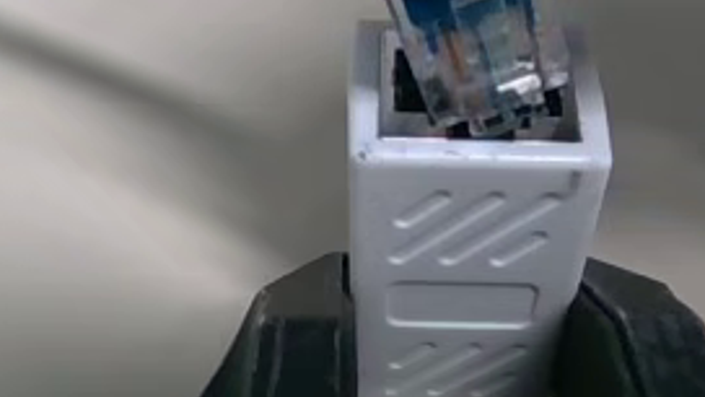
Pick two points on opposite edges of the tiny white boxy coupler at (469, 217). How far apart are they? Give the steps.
Physical size ≈ 1.9 cm
Edges: (351, 217), (597, 217)
Size in pixels = 597 − 351 = 246 px
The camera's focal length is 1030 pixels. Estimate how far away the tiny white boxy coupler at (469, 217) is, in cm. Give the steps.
Distance from the camera = focal length × physical size ÷ size in pixels = 1030 × 1.9 ÷ 246 = 8.0 cm
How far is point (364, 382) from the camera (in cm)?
9.6
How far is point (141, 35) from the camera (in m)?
0.13
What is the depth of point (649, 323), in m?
0.08
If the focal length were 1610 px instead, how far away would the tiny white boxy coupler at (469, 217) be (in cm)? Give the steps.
Distance from the camera = focal length × physical size ÷ size in pixels = 1610 × 1.9 ÷ 246 = 12.4 cm
